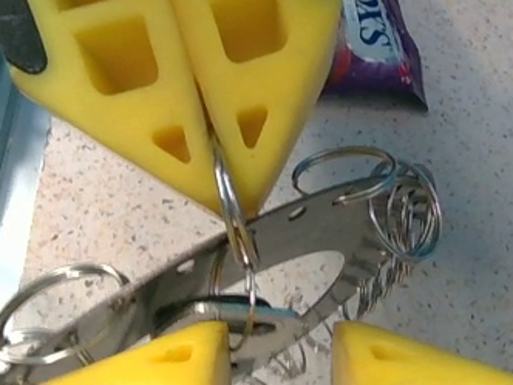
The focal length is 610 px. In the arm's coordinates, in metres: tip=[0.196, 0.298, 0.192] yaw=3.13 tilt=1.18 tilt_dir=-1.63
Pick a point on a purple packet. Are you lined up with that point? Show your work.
Purple packet: at (376, 36)
Where the gripper would land if it went straight down: below the picture
Offset right in the picture: about 0.080 m
Offset up in the picture: about 0.257 m
Picture right, in the arm's axes = (cos(yaw), sin(yaw)) = (cos(3.13), sin(3.13)) = (-1.000, 0.012)
Picture up, in the arm's axes = (-sin(yaw), cos(yaw)) = (-0.012, -1.000)
Move = offset right * picture right + offset up * picture up = 0.080 * (-1.000, 0.012) + 0.257 * (-0.012, -1.000) = (-0.083, -0.256) m
Goal = tip + move = (0.196, 0.298) + (-0.083, -0.256) = (0.113, 0.042) m
Distance to move = sqrt((-0.083)^2 + (-0.256)^2) = 0.269 m
Lined up (within 0.02 m)? 0.269 >= 0.02, so no
